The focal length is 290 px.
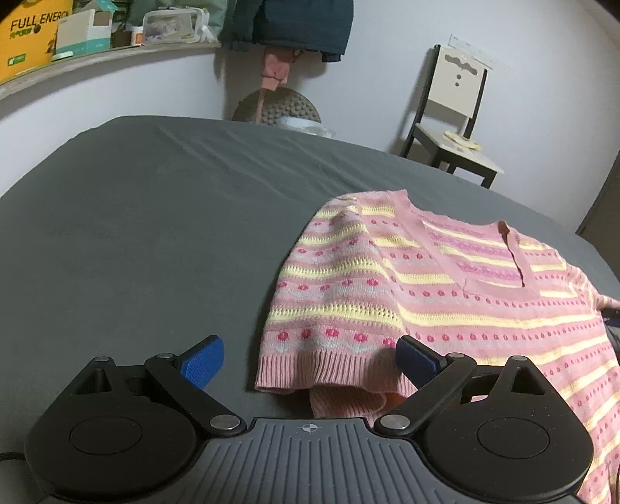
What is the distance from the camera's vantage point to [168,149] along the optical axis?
36.2 centimetres

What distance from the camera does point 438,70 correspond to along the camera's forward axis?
1160mm

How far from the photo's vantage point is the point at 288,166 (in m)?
0.387

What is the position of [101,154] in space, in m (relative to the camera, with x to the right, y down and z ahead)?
(-0.309, -0.172, 0.322)

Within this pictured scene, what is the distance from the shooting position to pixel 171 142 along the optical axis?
38.2cm

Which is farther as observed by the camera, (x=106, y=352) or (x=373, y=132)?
(x=373, y=132)

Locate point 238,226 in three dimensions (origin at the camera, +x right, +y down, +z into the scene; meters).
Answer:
(-0.069, -0.042, 0.270)

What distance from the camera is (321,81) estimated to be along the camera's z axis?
1.301 meters

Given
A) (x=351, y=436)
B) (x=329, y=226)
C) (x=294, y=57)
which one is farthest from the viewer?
(x=294, y=57)

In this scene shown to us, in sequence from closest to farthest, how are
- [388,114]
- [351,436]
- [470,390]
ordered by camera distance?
[351,436]
[470,390]
[388,114]

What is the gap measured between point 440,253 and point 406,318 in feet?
0.415

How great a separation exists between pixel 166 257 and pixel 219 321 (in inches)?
3.08

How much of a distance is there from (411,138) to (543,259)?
128.3 centimetres

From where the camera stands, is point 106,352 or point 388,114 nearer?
point 106,352

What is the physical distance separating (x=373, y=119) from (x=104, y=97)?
1370 mm

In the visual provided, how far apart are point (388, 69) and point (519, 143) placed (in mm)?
1009

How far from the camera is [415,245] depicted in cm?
31.0

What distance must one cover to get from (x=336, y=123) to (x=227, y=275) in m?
1.496

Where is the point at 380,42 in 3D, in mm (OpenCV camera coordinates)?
(363, -1185, 1134)

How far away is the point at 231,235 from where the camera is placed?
260 millimetres

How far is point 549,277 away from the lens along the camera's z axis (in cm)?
33.2

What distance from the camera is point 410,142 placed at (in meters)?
1.431

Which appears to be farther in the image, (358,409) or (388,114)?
(388,114)
